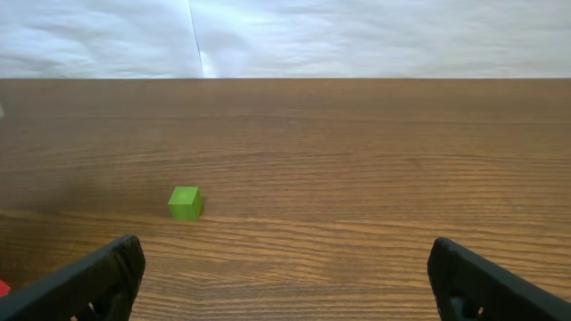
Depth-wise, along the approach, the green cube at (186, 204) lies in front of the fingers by 18.1 centimetres.
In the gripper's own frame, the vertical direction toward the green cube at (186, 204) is down.
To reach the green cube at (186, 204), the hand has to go left.
